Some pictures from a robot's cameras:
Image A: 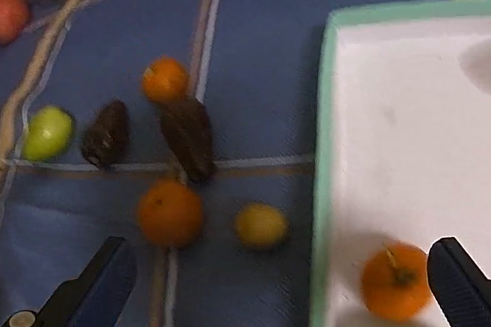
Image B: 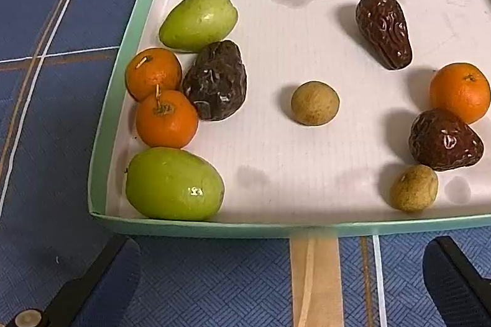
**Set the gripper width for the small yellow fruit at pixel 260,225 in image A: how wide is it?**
29 millimetres

